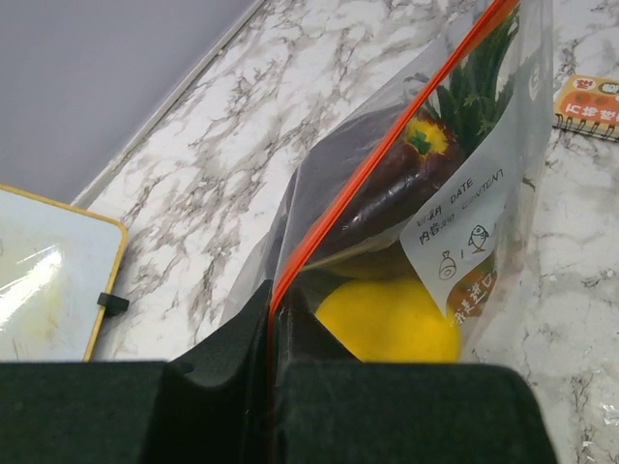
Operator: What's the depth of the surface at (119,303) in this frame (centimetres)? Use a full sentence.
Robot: Relative to the camera, the surface at (119,303) sits at a depth of 43.9 centimetres.
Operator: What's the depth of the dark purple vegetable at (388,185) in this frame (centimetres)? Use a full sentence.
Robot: Relative to the camera, the dark purple vegetable at (388,185) sits at a depth of 15.3 centimetres.
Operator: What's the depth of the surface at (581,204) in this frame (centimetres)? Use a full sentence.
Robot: Relative to the camera, the surface at (581,204) sits at a depth of 40.9 centimetres.
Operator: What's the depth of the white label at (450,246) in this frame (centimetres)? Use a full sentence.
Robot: Relative to the camera, the white label at (450,246) sits at a depth of 17.1 centimetres.
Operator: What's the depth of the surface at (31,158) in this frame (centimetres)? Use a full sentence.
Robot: Relative to the camera, the surface at (31,158) sits at a depth of 53.2 centimetres.
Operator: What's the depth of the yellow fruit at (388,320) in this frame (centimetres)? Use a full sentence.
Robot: Relative to the camera, the yellow fruit at (388,320) sits at a depth of 17.5 centimetres.
